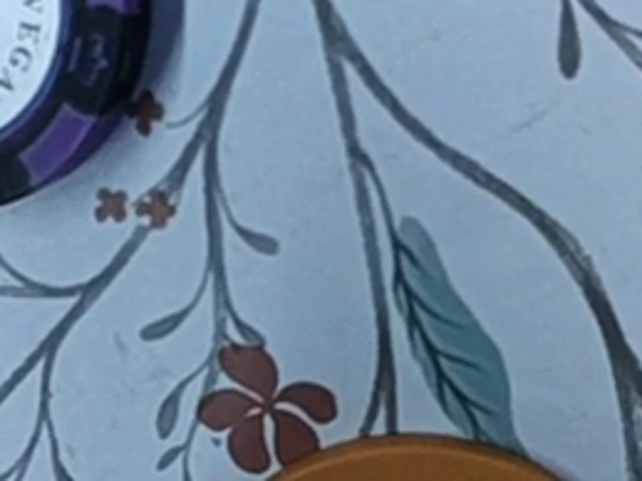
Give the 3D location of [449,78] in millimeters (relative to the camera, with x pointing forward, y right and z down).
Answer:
(77, 12, -15)

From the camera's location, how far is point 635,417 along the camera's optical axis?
3.30 inches

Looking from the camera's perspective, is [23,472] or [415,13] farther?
[23,472]

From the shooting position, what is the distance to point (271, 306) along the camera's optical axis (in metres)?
0.086

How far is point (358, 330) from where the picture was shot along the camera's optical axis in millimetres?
85

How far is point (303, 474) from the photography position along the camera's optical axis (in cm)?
8.8

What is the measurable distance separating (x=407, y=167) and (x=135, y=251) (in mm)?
30

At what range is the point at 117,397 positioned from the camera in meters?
0.092

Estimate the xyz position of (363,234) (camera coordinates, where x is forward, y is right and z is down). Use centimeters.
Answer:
(8.2, 0.4, -0.1)

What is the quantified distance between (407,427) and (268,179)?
0.098 ft

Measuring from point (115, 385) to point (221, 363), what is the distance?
0.043 feet

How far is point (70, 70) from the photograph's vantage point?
0.246 ft

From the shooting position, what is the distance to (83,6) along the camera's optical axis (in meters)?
0.073

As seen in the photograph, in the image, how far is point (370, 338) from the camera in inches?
3.37

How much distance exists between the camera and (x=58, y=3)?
73 mm

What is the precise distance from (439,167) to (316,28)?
0.018 m

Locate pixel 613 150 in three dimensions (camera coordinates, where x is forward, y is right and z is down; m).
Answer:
(0.076, 0.028, -0.009)

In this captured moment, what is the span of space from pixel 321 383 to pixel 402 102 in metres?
0.030

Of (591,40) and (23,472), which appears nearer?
(591,40)
